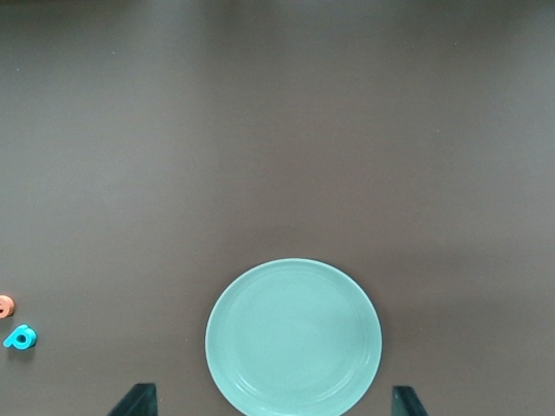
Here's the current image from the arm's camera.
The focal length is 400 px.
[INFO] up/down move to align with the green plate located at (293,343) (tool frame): down 9 cm
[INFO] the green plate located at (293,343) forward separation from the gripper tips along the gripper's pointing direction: 30 cm
